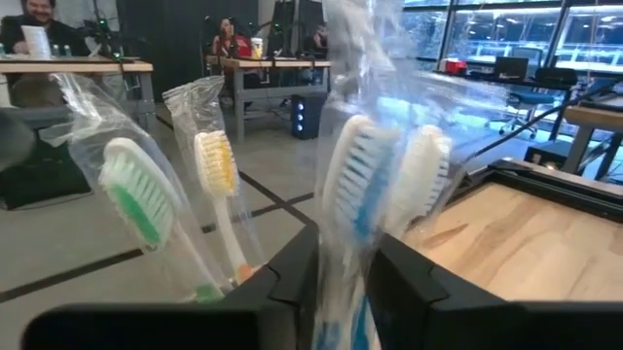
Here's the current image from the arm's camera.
Of the wrapped blue-and-white toothbrush at column 355, row 180 and pixel column 105, row 247, the one with the larger depth is pixel column 105, row 247.
Relative to the camera, pixel column 40, row 157 sits at a depth of two hundred six centimetres.
Along the camera's viewing axis, pixel column 543, row 90 is three hundred thirty-six centimetres out.
